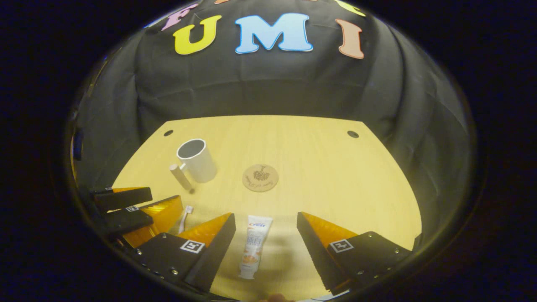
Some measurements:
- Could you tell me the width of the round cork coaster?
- Approximately 8.5 centimeters
